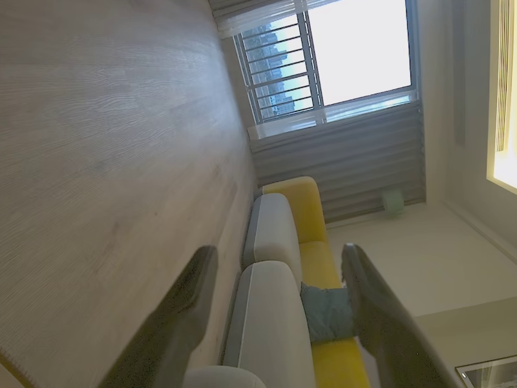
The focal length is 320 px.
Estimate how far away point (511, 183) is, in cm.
285.4
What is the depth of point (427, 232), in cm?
346.4
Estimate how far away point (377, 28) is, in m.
3.345
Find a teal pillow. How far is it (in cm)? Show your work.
Location: (326, 302)
Edges: (323, 289), (333, 340)
Size in the image = sqrt((333 - 323)^2 + (340 - 289)^2) = 52 px
True size: about 35.8 cm
Depth = focal length * true size / size in the image = 320 * 35.8 / 52 = 220.3 cm
